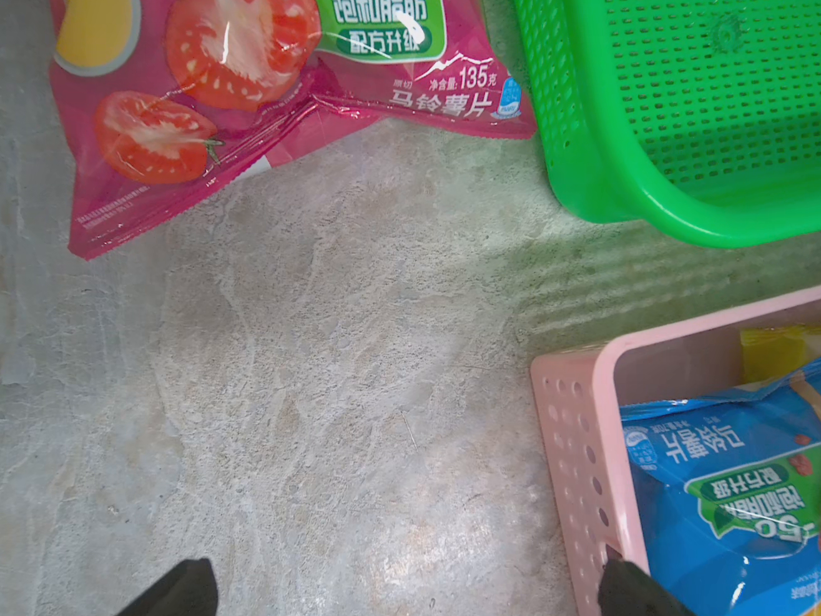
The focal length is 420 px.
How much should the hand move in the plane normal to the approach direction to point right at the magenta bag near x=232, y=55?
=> In the end effector's frame, pointing the fingers straight at the magenta bag near x=232, y=55 calls for a shift of 6.1 cm left and 10.3 cm up.
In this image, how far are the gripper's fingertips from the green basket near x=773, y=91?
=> Distance from the claw tips to the green basket is estimated at 39.2 cm.
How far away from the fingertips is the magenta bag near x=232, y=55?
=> Measured from the fingertips, the magenta bag is 16.1 cm away.
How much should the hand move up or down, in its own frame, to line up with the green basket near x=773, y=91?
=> In the gripper's frame, the vertical correction needed to align with the green basket near x=773, y=91 is 9.9 cm up.
